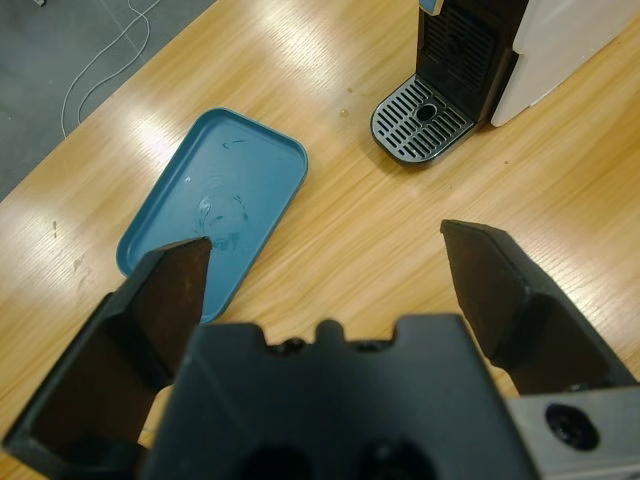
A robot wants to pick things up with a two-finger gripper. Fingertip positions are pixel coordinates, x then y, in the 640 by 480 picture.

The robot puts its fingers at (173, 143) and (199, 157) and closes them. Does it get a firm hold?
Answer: Yes

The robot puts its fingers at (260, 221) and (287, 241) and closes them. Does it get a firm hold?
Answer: Yes

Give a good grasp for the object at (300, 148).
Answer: [[167, 156], [193, 164]]

